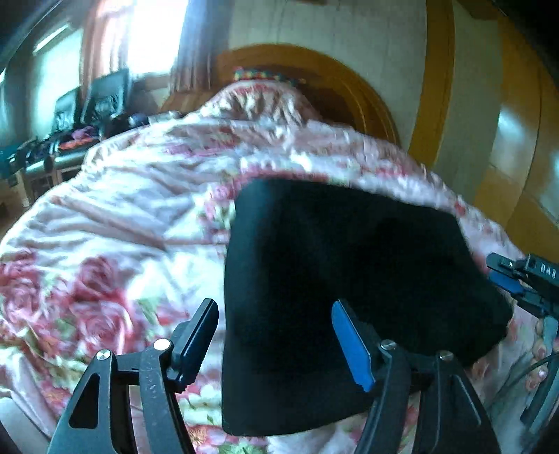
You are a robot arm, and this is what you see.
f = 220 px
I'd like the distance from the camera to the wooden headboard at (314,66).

1303 mm

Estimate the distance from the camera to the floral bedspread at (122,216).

245 mm

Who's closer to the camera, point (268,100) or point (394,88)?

point (268,100)

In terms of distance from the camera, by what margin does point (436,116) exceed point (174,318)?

1136 mm

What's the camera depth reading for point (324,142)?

654 mm

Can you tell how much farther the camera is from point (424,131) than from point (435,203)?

1120 mm

